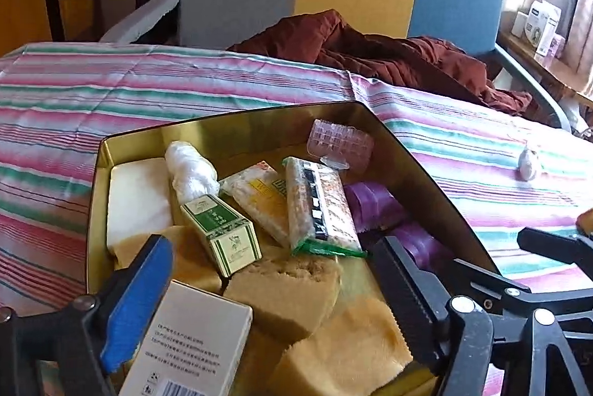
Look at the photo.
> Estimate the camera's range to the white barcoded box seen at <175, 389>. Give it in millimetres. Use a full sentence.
The distance from the camera to the white barcoded box seen at <175, 389> is 120 mm.
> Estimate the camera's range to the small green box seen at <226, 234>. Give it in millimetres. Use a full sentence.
The distance from the camera to the small green box seen at <226, 234> is 195 mm.
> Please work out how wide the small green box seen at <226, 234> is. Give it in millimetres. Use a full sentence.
To fit around the small green box seen at <226, 234>, the fingers should spread 32 mm.
